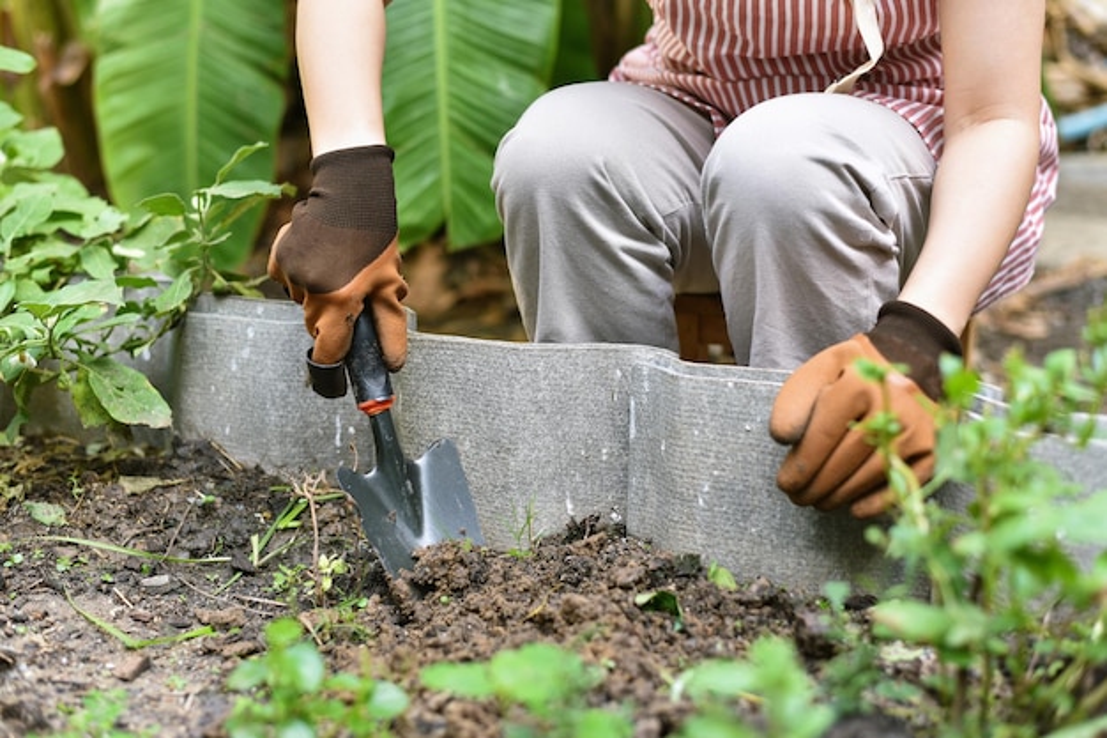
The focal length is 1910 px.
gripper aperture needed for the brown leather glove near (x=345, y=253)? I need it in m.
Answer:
0.10
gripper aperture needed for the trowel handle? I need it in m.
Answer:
0.03
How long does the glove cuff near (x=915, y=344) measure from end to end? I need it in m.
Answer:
0.08
